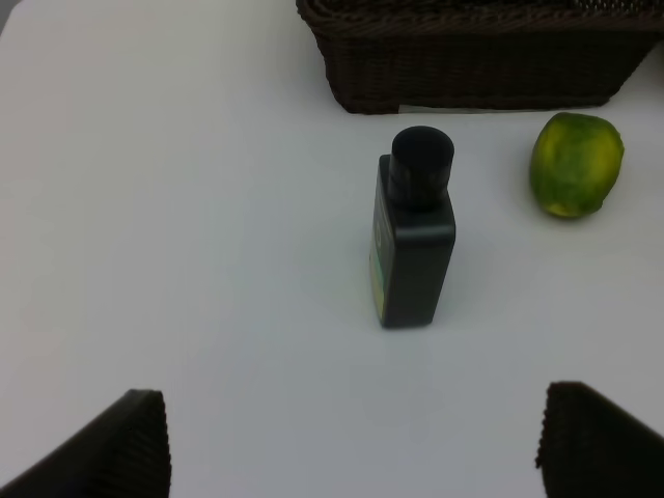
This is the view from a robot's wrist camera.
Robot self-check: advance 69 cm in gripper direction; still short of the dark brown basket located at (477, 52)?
no
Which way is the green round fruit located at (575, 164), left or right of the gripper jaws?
right
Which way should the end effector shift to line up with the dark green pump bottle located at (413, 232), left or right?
right
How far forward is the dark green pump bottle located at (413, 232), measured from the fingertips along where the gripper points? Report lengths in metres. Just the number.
0.209
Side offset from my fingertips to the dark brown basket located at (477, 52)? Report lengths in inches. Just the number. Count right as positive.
+4.1
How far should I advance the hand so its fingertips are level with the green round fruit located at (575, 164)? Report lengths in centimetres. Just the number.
32.0
